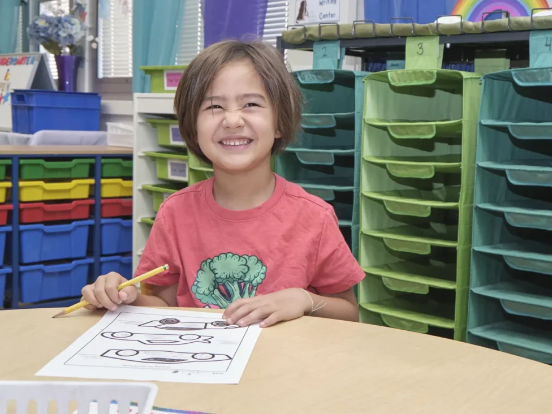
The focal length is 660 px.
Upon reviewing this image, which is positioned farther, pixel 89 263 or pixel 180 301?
pixel 89 263

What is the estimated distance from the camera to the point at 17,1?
4.29m

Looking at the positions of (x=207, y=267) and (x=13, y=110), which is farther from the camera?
(x=13, y=110)

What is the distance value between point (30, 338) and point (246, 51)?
574 millimetres

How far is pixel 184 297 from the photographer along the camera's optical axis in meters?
1.10

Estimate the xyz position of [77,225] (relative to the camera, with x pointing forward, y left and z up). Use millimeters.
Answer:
(2651, 793, -74)

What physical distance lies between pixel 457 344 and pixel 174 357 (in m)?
0.31

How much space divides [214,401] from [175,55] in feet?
8.59

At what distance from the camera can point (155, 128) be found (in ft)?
8.81

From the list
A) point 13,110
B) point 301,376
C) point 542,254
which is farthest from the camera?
point 13,110

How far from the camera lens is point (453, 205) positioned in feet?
5.14

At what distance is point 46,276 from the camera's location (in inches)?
102

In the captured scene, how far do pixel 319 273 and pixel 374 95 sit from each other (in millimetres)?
764

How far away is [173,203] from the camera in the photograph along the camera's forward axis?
1153 millimetres

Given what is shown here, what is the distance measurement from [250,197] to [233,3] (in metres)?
1.72

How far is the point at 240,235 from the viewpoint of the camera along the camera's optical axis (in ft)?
3.56

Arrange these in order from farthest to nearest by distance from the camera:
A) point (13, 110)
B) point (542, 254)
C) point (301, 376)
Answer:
1. point (13, 110)
2. point (542, 254)
3. point (301, 376)

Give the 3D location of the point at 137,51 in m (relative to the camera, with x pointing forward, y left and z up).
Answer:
(3.13, 0.66, 0.73)

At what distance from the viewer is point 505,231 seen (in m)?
1.66

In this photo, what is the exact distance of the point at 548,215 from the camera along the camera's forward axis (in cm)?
142

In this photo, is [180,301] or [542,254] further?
[542,254]

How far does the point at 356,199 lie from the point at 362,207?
60mm

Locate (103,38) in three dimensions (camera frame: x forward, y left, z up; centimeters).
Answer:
(394, 103, 100)
